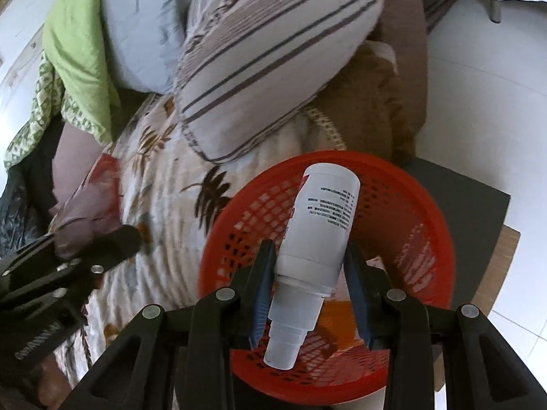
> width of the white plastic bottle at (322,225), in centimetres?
2.8 centimeters.
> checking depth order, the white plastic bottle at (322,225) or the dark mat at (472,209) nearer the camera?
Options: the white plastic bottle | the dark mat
the white plastic bottle
